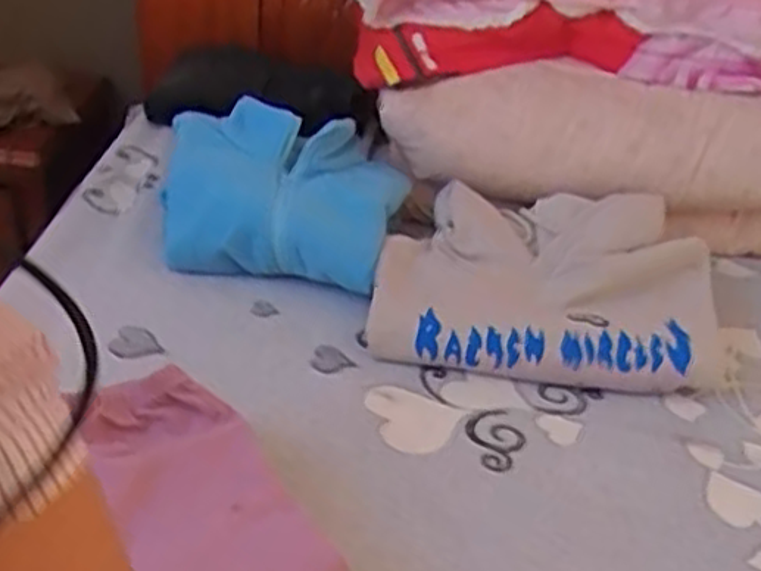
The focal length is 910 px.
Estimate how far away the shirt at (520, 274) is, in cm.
98.5
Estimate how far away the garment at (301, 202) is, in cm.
107.5
